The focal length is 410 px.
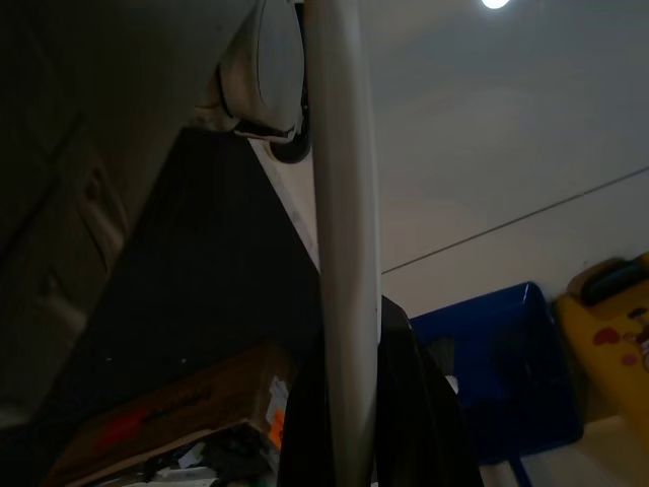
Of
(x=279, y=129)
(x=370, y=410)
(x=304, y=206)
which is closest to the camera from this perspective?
(x=370, y=410)

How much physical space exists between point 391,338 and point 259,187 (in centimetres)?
58.3

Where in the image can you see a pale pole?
(344,253)

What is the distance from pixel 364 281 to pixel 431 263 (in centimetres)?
67.3

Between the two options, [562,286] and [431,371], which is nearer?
[431,371]

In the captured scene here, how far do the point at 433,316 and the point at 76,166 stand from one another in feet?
2.36

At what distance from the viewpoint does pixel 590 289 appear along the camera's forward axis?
67.6 cm

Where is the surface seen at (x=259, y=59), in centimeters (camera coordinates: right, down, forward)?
(-3.8, -10.3, 23.6)

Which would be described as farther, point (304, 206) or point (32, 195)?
point (304, 206)

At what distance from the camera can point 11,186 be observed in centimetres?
8.0

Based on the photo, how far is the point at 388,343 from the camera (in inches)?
2.95

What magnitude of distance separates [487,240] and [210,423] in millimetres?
532

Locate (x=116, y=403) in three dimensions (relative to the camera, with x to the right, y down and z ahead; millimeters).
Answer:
(-436, 345, 847)

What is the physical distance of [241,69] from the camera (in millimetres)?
229

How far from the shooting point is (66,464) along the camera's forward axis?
0.77 m

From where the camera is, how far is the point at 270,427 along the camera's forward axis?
1.995 ft

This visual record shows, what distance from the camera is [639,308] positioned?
0.62 meters

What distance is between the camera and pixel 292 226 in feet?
2.19
